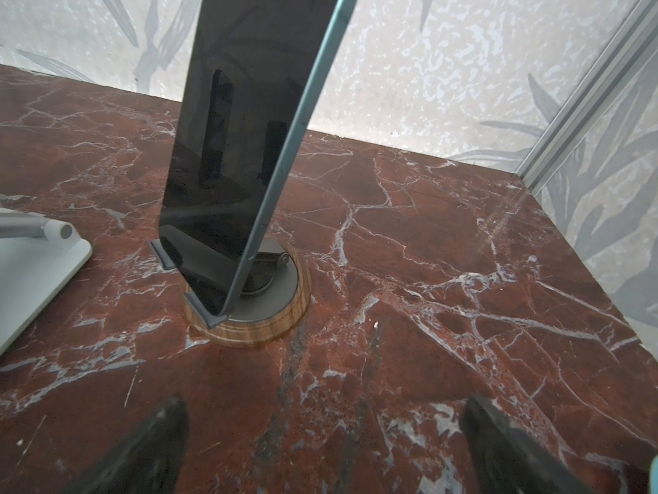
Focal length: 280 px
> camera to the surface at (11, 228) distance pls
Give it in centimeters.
approximately 16.1 cm
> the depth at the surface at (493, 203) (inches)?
approximately 14.1 in
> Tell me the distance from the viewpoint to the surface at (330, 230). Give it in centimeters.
approximately 26.5 cm
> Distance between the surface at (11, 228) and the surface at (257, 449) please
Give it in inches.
approximately 7.4 in
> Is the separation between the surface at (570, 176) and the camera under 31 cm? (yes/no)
no
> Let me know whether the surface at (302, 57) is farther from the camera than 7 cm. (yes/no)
yes
